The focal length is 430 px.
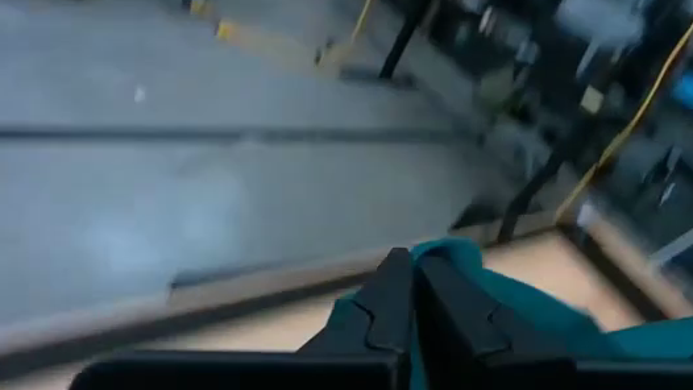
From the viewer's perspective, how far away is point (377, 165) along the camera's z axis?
2.182 meters

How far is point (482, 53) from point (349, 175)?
7.188 feet

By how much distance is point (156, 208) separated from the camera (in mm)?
1445

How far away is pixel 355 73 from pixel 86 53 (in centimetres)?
158.2

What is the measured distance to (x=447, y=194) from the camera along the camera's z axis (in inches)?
88.76

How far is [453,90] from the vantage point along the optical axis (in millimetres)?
3471

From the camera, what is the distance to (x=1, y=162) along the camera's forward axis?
4.411ft

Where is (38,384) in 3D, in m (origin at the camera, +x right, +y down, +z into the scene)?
(-0.182, 0.112, 0.261)

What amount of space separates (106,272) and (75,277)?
0.233ft

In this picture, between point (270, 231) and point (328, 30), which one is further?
point (328, 30)

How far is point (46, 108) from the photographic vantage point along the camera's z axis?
156.5 centimetres

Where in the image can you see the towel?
(525, 306)

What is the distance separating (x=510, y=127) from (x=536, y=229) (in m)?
2.909

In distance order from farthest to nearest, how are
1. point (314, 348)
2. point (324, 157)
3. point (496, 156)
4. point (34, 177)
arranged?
1. point (496, 156)
2. point (324, 157)
3. point (34, 177)
4. point (314, 348)

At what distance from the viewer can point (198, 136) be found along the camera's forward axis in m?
1.795

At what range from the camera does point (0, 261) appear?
1136 mm

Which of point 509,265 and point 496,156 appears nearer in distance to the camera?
point 509,265

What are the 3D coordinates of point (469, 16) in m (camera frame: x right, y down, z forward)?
(0.721, -1.044, 2.443)
